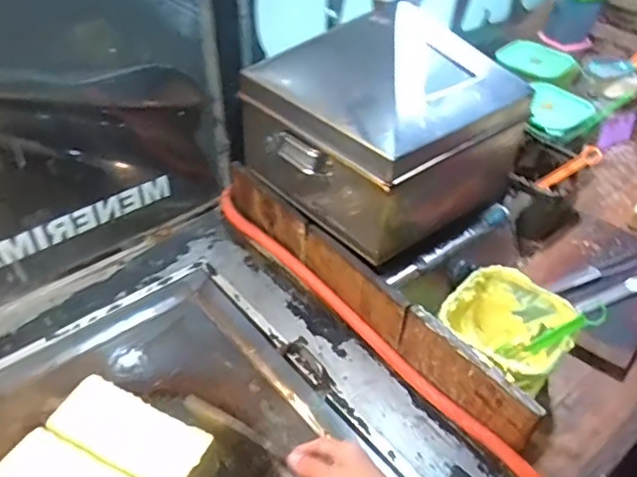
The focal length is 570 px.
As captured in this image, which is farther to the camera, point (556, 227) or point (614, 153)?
point (614, 153)

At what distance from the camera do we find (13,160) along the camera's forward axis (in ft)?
5.74

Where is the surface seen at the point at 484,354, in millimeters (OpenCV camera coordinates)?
(192, 134, 657)

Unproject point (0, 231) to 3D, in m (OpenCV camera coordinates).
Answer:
(-1.015, -0.021, 1.829)

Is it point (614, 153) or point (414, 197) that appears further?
point (614, 153)

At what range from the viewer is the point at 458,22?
3.894 feet

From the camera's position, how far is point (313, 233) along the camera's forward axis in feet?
2.71

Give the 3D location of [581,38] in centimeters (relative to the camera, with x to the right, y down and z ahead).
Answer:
(63.7, -48.4, 138.8)

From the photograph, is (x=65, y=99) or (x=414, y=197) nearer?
(x=414, y=197)

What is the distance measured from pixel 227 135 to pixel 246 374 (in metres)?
0.39

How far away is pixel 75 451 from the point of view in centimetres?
62.5

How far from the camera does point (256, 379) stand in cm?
78.6

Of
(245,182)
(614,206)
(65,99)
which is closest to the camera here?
(245,182)

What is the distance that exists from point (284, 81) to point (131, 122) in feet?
3.89

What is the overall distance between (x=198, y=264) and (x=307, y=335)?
0.757 ft

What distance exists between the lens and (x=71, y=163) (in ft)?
5.98

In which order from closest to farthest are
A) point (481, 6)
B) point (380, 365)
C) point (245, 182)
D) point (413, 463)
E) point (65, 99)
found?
point (413, 463)
point (380, 365)
point (245, 182)
point (481, 6)
point (65, 99)

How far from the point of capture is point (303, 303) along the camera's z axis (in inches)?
33.90

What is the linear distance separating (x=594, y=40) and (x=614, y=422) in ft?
3.30

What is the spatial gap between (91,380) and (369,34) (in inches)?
21.79

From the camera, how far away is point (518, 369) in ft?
2.13

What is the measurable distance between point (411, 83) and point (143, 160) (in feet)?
4.45

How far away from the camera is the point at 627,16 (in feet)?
4.18
